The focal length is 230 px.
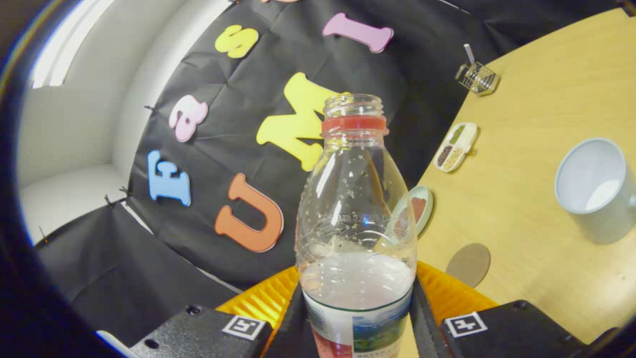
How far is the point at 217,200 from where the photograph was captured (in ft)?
3.221

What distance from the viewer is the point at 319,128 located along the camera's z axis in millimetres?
841

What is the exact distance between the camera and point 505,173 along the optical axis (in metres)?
0.315

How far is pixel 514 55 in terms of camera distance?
1.341ft

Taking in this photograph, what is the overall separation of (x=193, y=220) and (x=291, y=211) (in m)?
0.544

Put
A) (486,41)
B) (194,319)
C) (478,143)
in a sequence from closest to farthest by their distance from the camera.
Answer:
(194,319)
(478,143)
(486,41)

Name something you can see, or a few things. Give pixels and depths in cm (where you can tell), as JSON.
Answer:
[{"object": "clear plastic bottle", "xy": [355, 237]}, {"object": "white cup", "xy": [595, 188]}, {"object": "round brown coaster", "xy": [468, 264], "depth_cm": 28.9}, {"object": "small metal wire basket", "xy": [477, 77]}, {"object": "small oval dish", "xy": [419, 207]}, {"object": "wooden table", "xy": [548, 123], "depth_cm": 23.1}]

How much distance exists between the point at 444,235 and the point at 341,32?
921 mm

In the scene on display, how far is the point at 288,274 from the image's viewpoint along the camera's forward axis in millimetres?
127

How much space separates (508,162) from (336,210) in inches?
15.84

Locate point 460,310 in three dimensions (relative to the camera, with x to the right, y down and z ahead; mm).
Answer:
(58, 67, 71)

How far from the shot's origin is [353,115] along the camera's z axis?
3.66 inches

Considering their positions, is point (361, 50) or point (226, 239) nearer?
point (361, 50)

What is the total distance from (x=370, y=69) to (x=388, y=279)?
865mm

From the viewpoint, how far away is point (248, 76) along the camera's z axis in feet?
2.942

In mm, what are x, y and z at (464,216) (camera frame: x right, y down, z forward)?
(279, 86, 381)

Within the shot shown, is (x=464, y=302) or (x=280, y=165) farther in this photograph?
(x=280, y=165)

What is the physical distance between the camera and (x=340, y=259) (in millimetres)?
91
